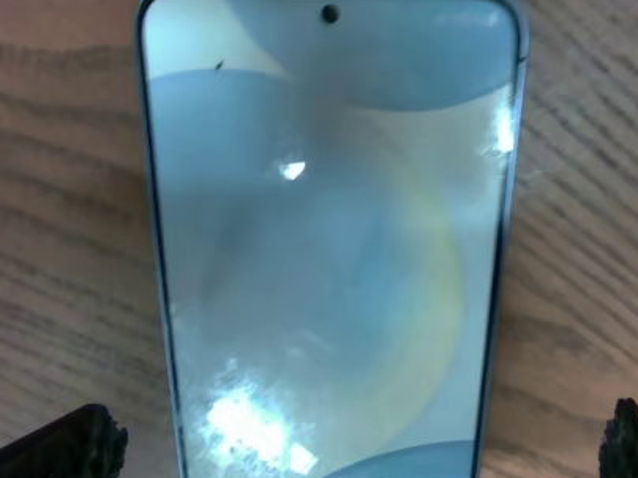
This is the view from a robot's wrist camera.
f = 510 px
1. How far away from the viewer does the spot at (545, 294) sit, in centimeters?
That's 12.3 cm.
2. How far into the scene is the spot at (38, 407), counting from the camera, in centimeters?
Close to 14.2 cm.
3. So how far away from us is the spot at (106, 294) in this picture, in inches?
The depth is 5.2 in.
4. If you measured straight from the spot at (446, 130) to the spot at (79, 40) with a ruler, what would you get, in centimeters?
It comes to 8.0 cm.
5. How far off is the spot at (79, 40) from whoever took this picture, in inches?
Approximately 4.5 in.
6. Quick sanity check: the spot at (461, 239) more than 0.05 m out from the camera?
Yep.
